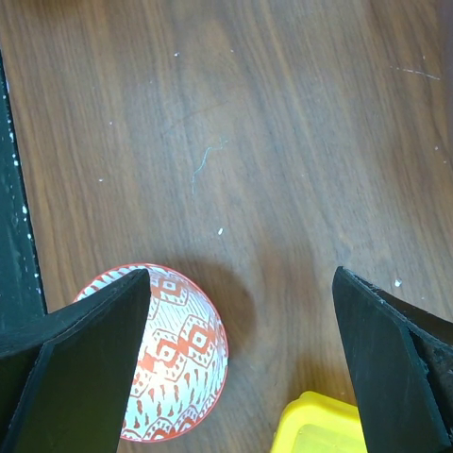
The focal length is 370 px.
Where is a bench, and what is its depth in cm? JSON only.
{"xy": [217, 124], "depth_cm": 29.9}
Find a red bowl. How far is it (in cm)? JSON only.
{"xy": [175, 353], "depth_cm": 28.8}
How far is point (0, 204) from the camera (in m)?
0.319
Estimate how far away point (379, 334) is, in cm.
9.8
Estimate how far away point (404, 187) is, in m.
0.278
